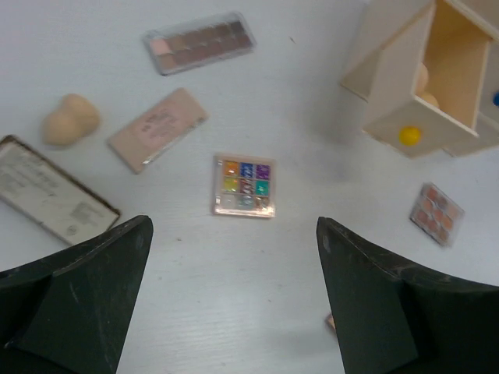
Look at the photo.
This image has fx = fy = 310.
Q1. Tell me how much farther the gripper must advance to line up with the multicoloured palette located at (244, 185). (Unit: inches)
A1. 5.8 in from the fingertips.

